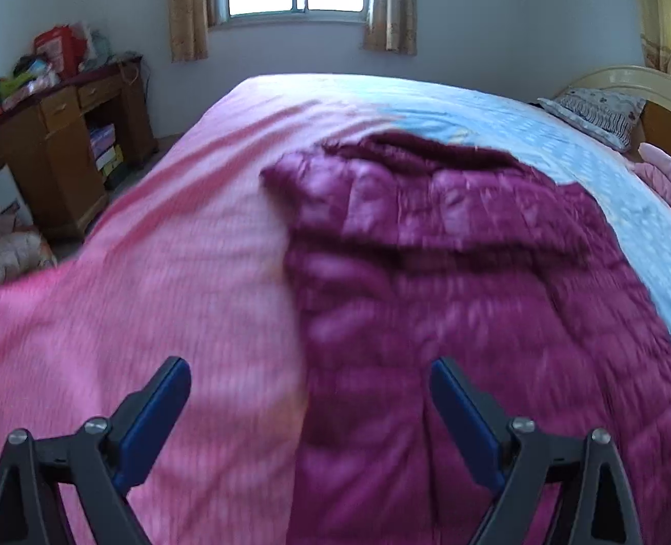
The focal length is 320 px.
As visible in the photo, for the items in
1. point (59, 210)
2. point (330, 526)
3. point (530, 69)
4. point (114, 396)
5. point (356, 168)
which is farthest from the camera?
point (530, 69)

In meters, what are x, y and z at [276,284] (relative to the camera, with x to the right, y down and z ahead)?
(-0.041, 0.008, 0.216)

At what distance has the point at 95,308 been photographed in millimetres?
184

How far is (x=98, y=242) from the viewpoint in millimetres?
242

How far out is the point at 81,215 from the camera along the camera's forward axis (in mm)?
1169

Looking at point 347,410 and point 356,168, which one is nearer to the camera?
point 347,410

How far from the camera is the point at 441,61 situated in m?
1.719

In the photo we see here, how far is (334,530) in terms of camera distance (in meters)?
0.102

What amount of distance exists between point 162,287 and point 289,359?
0.363 ft

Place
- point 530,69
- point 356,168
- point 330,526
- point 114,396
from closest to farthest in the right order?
point 330,526
point 114,396
point 356,168
point 530,69

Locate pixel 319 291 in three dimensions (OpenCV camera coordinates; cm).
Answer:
(-1.0, 1.2, 19.3)

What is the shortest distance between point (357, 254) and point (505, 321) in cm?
11.5

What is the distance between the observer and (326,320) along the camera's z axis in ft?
0.592

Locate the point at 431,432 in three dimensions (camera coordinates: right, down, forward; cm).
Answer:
(5.1, 8.1, 14.1)

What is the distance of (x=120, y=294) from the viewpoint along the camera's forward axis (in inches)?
7.72

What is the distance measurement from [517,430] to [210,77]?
7.540ft

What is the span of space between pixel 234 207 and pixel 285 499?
244 mm

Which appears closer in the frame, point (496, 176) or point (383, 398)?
point (383, 398)

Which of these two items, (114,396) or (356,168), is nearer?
(114,396)

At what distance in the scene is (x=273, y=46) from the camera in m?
1.632

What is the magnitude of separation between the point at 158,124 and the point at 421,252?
236.4cm

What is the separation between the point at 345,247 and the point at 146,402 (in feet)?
0.551

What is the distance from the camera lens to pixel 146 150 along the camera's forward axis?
1.794 meters
